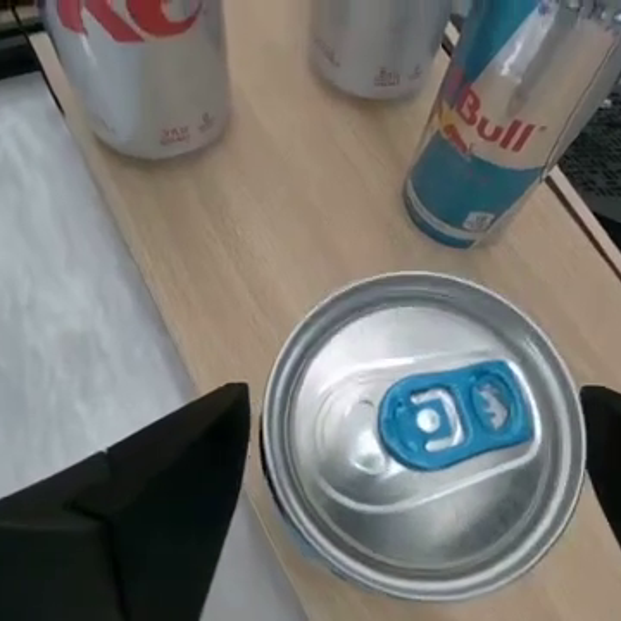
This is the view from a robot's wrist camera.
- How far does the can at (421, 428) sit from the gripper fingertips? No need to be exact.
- roughly 1 cm
